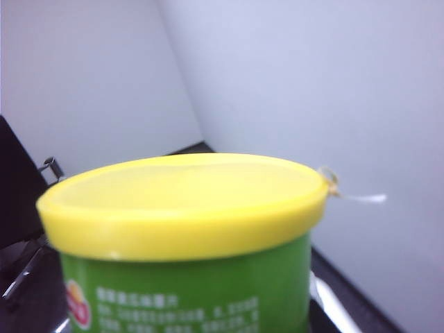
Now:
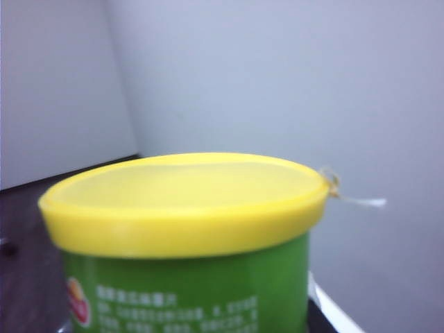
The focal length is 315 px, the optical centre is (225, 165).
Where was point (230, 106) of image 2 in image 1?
[278, 100]
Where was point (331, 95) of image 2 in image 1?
[373, 92]
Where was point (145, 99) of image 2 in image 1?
[204, 92]
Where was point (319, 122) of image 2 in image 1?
[364, 119]
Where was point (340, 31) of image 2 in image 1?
[377, 25]
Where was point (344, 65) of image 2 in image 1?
[384, 61]
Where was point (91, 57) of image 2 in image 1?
[154, 56]
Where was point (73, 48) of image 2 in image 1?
[137, 50]
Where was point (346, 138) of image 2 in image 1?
[393, 136]
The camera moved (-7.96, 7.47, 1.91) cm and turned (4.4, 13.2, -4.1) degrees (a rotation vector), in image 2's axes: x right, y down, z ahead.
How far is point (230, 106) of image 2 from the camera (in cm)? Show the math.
In image 1: (278, 100)
Lens distortion: small
Without the rotation = (278, 100) rotated by (-4.4, -13.2, 4.1) degrees = (208, 127)
Shift in x = 208 − 230 = -22 px
Pixels from centre = 208 − 225 = -17 px
Depth = (focal length × move right − pixels from centre × move ahead) / shift = (315 × (-7.96) − (-17) × 1.91) / (-22) = (-2507.4 − (-32.47)) / (-22) = -2474.93 / (-22) = 112.5 cm
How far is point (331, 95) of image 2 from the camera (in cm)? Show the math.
In image 1: (373, 92)
Lens distortion: small
Without the rotation = (373, 92) rotated by (-4.4, -13.2, 4.1) degrees = (294, 129)
Shift in x = 294 − 331 = -37 px
Pixels from centre = 294 − 225 = 69 px
Depth = (focal length × move right − pixels from centre × move ahead) / shift = (315 × (-7.96) − 69 × 1.91) / (-37) = (-2507.4 − 131.79) / (-37) = -2639.19 / (-37) = 71.3 cm
